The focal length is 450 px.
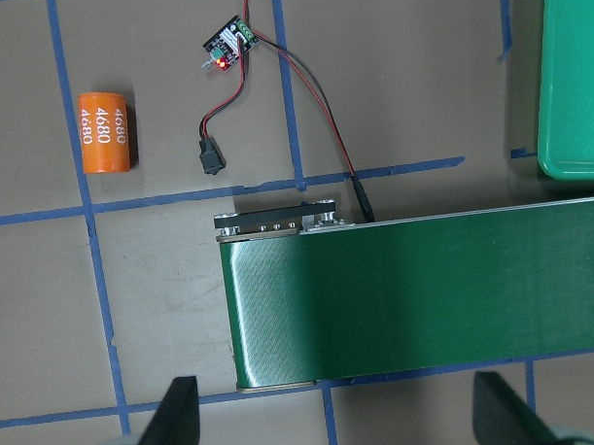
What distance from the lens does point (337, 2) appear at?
1.589 feet

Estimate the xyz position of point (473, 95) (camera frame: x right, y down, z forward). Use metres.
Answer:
(0.196, -0.141, 0.496)

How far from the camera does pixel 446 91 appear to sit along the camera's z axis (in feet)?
1.627

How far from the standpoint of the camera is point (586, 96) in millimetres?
494

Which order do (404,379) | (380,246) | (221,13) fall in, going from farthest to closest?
(404,379), (221,13), (380,246)

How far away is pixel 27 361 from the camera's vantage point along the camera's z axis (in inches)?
20.84

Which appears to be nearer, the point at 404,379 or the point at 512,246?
the point at 512,246

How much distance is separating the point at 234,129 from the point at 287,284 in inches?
7.24

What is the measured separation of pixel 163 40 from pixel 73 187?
19.2 cm

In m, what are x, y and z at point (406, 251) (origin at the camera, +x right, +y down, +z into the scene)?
(0.107, 0.028, 0.439)

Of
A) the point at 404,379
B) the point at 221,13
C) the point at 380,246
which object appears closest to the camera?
the point at 380,246

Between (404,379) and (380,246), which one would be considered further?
(404,379)

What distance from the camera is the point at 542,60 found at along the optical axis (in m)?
0.469

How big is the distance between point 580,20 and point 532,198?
0.199 metres

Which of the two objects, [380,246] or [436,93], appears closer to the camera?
[380,246]

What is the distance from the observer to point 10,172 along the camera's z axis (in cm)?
50.5

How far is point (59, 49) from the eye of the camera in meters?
0.490

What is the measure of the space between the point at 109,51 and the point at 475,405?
500 millimetres

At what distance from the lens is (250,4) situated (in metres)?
0.484

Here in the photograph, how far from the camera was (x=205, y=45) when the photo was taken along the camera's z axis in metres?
0.481

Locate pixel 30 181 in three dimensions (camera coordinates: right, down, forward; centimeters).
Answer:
(-30.0, -4.7, 50.6)

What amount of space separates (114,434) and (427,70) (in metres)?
0.559

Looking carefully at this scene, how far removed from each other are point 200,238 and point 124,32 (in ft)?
0.786
